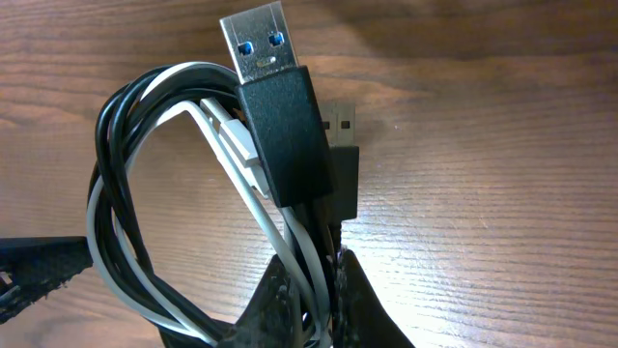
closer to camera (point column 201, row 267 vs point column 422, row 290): Point column 422, row 290.
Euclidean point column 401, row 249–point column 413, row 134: 8 centimetres.
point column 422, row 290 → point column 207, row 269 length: 16 centimetres.
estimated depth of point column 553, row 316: 18 centimetres.
